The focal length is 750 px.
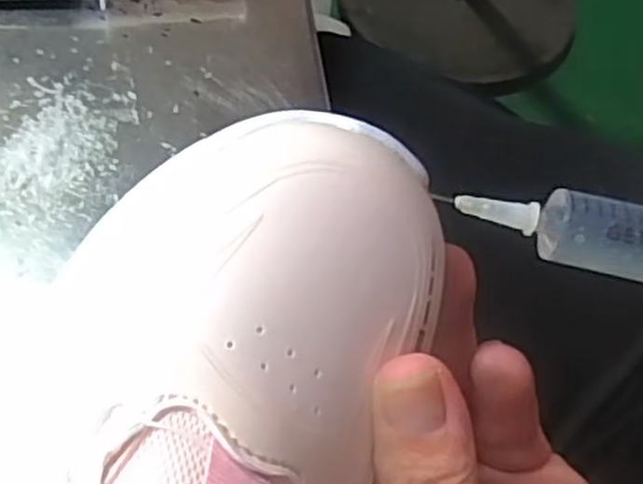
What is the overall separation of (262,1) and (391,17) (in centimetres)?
95.0

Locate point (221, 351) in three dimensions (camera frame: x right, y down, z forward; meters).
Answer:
(-0.020, 0.021, 0.147)

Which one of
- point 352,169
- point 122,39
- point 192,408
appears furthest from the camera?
point 122,39

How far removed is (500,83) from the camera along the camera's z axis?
1245mm

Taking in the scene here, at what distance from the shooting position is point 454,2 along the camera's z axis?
1283 mm

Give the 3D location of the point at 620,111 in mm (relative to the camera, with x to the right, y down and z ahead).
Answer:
(458, -207, 1252)

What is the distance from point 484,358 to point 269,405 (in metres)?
0.067

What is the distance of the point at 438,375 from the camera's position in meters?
0.167

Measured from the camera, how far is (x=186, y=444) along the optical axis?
0.137 metres

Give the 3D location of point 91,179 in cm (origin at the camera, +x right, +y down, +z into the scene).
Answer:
(-9.7, -2.6, 30.5)

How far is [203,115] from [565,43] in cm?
108.2

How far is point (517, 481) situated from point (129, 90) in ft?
0.720

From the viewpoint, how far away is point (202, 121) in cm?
32.6

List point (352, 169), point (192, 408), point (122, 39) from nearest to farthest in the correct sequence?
point (192, 408)
point (352, 169)
point (122, 39)

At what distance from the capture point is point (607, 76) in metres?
1.264

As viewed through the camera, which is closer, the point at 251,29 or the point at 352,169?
the point at 352,169

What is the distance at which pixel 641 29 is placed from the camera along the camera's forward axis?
4.312 feet

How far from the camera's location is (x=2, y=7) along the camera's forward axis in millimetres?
338

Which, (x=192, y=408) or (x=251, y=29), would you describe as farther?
(x=251, y=29)

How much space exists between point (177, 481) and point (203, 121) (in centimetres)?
21.8

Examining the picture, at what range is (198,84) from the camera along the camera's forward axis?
33.3cm

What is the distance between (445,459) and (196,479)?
60 mm
